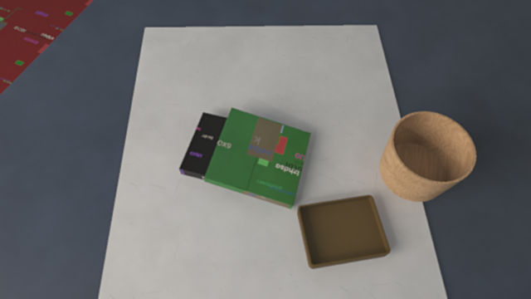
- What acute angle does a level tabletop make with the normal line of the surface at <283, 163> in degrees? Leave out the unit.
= 81
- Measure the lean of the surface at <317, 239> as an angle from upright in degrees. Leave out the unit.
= 90
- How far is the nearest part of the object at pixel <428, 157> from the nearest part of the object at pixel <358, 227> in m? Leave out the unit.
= 0.023
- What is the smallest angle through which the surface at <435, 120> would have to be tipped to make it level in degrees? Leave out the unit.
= 86
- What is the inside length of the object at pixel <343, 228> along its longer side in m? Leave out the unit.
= 0.071
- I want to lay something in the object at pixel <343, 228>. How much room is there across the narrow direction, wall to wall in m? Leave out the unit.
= 0.054
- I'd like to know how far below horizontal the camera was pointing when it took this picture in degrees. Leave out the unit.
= 61
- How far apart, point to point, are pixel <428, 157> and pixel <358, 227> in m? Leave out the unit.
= 0.112
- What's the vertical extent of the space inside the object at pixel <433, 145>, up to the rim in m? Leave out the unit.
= 0.049
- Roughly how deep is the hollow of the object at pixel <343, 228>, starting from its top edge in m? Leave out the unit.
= 0.008
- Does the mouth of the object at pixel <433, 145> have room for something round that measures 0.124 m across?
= No.
